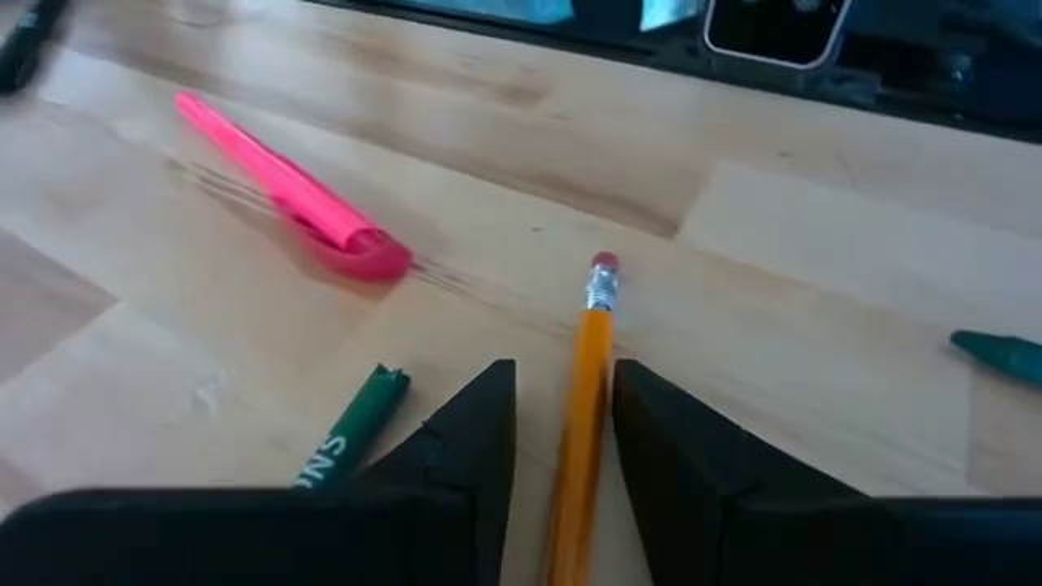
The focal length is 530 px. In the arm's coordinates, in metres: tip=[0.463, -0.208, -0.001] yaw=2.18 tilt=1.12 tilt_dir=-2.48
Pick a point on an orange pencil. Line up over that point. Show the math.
Orange pencil: at (582, 399)
Going straight down, the gripper lands at: (573, 389)
Offset right in the image ~ 0.002 m
Offset up in the image ~ -0.005 m
Image right, in the arm's axes = (cos(yaw), sin(yaw)) = (cos(2.18), sin(2.18)) = (-0.572, 0.820)
Image up, in the arm's axes = (-sin(yaw), cos(yaw)) = (-0.820, -0.572)
Move = offset right * image right + offset up * image up = 0.002 * (-0.572, 0.820) + (-0.005) * (-0.820, -0.572) = (0.003, 0.004) m
Goal = tip + move = (0.463, -0.208) + (0.003, 0.004) = (0.466, -0.204) m
Length of the move = sqrt(0.003**2 + 0.004**2) = 0.005 m
Already lined up (within 0.02 m)? 0.005 < 0.02, so yes
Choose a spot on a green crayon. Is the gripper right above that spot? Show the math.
Green crayon: at (347, 438)
Going straight down, the gripper lands at: (573, 389)
Offset right in the image ~ -0.044 m
Offset up in the image ~ -0.011 m
Image right, in the arm's axes = (cos(yaw), sin(yaw)) = (cos(2.18), sin(2.18)) = (-0.572, 0.820)
Image up, in the arm's axes = (-sin(yaw), cos(yaw)) = (-0.820, -0.572)
Move = offset right * image right + offset up * image up = -0.044 * (-0.572, 0.820) + (-0.011) * (-0.820, -0.572) = (0.034, -0.030) m
Goal = tip + move = (0.463, -0.208) + (0.034, -0.030) = (0.497, -0.238) m
Length of the move = sqrt(0.034**2 + (-0.030)**2) = 0.045 m
Lined up (within 0.02 m)? 0.045 >= 0.02, so no
